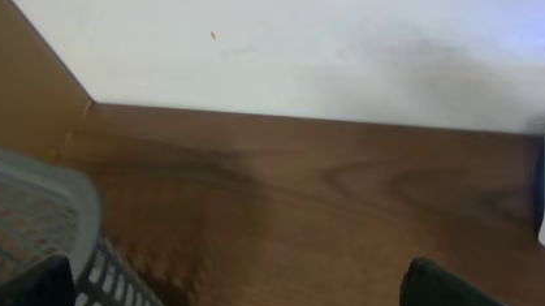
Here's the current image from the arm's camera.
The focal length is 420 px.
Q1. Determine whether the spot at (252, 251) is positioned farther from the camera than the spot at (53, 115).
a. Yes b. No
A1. b

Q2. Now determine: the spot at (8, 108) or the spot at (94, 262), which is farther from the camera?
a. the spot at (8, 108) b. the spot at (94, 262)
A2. a

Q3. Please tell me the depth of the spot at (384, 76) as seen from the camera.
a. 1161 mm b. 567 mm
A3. b

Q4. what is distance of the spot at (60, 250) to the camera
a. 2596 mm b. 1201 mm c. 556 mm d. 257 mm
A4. c

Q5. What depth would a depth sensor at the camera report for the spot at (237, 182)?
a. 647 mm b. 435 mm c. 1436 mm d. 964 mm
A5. a

